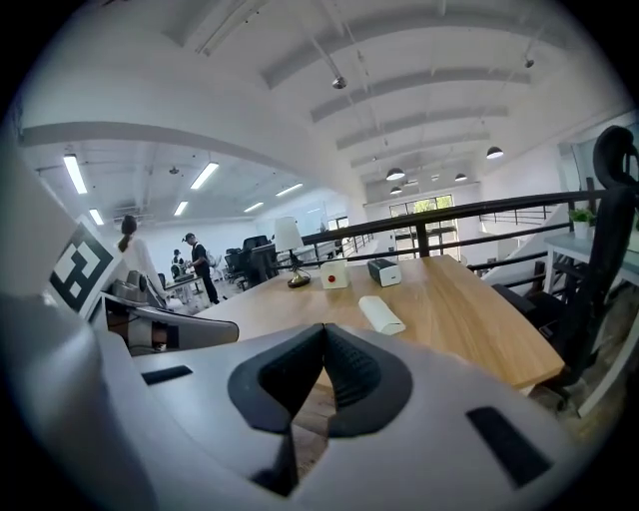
lens-to-pixel x=329, y=209 distance: 20 ft
further back: pixel x=383, y=141 or pixel x=268, y=189: pixel x=268, y=189
pixel x=293, y=202 vs pixel x=232, y=186 nearer: pixel x=232, y=186
